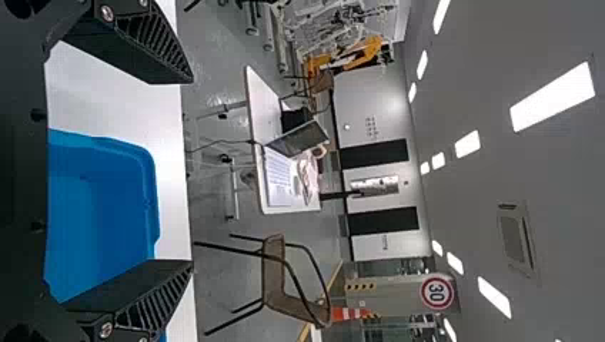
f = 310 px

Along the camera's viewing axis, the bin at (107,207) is 0.40 metres out.
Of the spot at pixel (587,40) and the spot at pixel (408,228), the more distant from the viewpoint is the spot at pixel (408,228).
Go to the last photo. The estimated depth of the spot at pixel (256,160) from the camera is 1.16 metres.
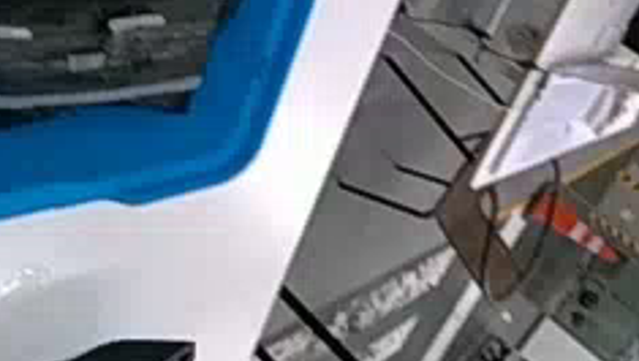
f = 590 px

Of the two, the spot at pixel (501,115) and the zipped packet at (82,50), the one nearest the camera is the zipped packet at (82,50).
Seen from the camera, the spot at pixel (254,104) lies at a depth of 0.33 metres.
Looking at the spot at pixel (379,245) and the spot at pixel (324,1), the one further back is the spot at pixel (379,245).
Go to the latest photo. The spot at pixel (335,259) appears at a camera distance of 2.77 metres.
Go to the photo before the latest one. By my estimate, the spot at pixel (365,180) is 8.38 metres from the camera.
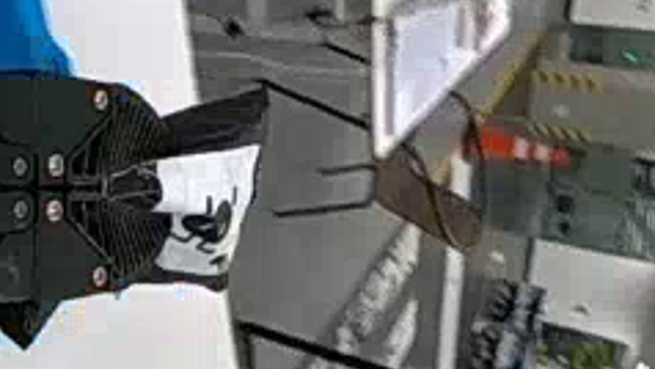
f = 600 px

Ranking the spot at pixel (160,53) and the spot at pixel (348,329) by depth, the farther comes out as the spot at pixel (348,329).
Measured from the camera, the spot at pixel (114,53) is 0.45 metres away.
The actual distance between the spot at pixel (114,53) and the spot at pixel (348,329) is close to 3.05 metres.
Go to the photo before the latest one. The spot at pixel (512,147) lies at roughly 1.10 metres from the camera.
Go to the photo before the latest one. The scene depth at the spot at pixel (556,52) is 0.98 metres.
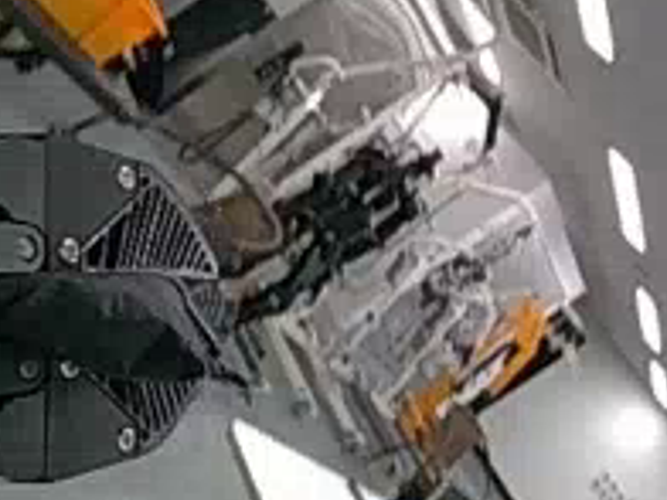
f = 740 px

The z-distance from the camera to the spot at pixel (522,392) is 8.20 metres.
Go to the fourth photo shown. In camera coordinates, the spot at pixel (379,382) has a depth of 5.61 metres.
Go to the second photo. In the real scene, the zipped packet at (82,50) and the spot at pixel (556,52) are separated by 0.91 metres, point to point.
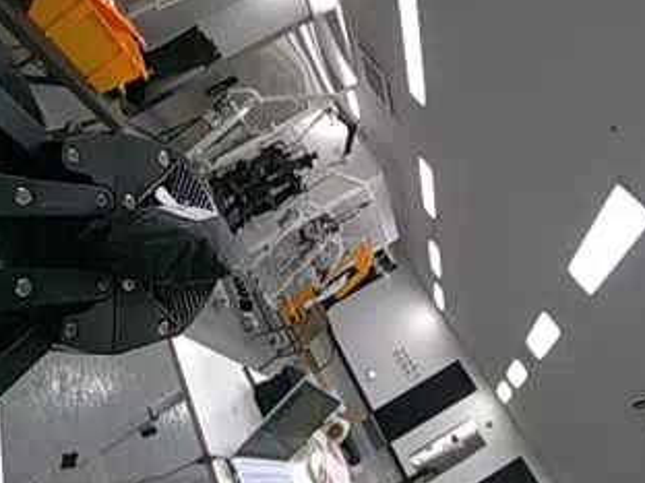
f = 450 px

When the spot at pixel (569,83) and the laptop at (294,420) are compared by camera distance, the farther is the spot at pixel (569,83).
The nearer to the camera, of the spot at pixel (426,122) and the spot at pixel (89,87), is the spot at pixel (89,87).
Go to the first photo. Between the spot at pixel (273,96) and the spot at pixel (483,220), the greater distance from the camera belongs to the spot at pixel (483,220).
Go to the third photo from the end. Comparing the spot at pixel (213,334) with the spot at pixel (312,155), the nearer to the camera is the spot at pixel (213,334).
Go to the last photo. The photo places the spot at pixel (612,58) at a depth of 2.06 metres.
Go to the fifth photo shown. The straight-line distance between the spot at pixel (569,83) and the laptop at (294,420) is 2.39 metres.
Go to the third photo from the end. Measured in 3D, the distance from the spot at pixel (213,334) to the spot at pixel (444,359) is 5.84 metres.
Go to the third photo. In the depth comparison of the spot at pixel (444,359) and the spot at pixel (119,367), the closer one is the spot at pixel (119,367).
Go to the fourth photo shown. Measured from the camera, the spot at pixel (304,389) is 4.15 metres away.
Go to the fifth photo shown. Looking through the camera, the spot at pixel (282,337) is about 5.45 metres away.
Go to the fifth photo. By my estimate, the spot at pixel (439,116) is 4.43 metres from the camera.
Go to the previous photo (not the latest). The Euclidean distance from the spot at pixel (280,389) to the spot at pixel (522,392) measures 4.95 metres.
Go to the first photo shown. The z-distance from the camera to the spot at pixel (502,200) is 3.98 metres.
